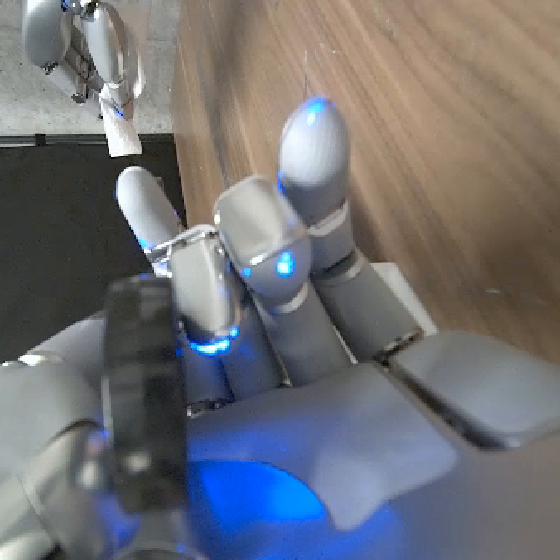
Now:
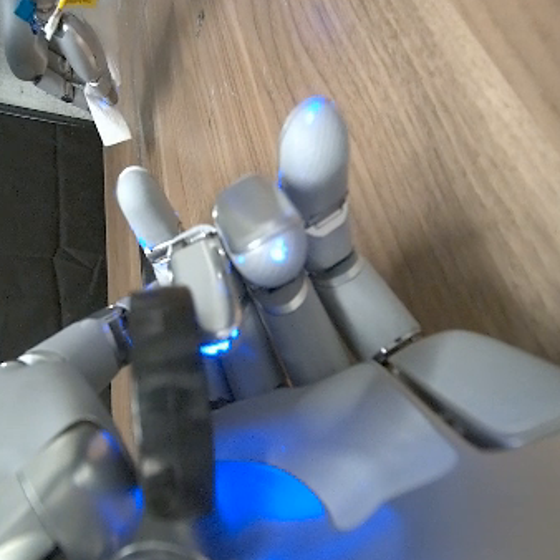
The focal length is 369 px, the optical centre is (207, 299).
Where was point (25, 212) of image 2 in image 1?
[114, 232]
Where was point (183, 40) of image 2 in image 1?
[258, 18]
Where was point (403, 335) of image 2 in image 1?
on the gripper
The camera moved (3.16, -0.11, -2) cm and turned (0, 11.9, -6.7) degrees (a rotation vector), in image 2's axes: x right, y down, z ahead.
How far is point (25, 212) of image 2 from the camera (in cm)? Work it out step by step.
Same point in image 1: (114, 232)
Lens distortion: small, but non-square pixels can throw off triangulation
Estimated depth ≈ 75.7 cm
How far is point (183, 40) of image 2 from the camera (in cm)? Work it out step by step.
Same point in image 1: (258, 18)
Lens distortion: small, but non-square pixels can throw off triangulation
Estimated depth ≈ 41.9 cm
